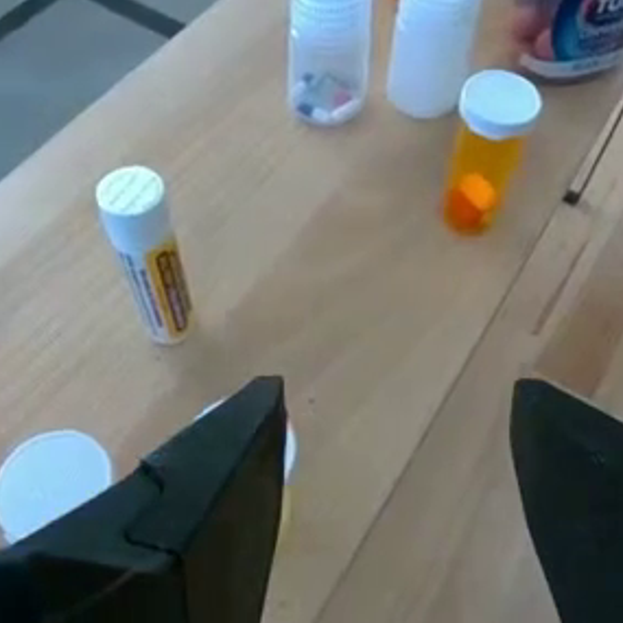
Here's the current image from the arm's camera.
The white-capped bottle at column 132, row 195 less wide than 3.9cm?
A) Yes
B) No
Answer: A
